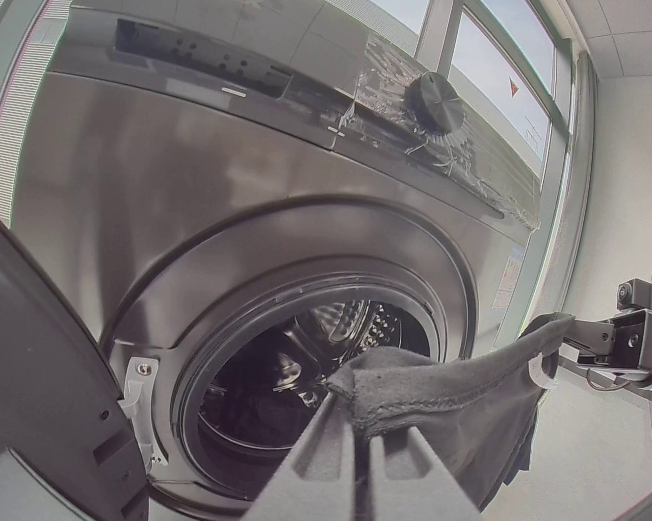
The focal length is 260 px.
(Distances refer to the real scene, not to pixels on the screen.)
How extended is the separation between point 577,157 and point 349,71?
7.979 feet

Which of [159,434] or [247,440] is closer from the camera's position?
[159,434]

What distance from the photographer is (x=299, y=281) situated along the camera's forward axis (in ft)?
0.67

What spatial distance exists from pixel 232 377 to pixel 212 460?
323 mm

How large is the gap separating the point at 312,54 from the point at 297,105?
0.130 feet

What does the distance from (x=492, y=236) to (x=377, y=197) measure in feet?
0.63

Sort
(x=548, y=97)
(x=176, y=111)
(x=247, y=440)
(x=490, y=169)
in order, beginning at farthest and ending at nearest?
(x=548, y=97) → (x=247, y=440) → (x=490, y=169) → (x=176, y=111)

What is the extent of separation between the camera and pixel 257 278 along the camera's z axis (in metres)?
0.19

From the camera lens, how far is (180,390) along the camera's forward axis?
0.602 feet

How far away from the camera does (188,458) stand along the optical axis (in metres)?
0.20

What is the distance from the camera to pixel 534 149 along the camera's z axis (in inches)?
54.71

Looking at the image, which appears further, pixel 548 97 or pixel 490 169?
pixel 548 97

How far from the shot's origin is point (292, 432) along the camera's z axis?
0.38 m

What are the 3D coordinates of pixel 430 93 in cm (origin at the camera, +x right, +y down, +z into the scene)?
(8.8, -14.5, 18.2)

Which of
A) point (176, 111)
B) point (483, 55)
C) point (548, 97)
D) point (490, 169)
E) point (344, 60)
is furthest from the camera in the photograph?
point (548, 97)

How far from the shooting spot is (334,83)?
153mm

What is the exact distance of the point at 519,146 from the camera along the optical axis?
1307 mm

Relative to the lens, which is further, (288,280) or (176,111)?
(288,280)

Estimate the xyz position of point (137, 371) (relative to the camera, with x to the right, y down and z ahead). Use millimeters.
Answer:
(-147, 86, 166)

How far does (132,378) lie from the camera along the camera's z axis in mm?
164

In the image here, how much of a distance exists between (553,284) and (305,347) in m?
2.04

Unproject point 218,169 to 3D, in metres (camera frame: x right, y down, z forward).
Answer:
(-0.069, -0.057, 0.151)

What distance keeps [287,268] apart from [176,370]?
122 mm
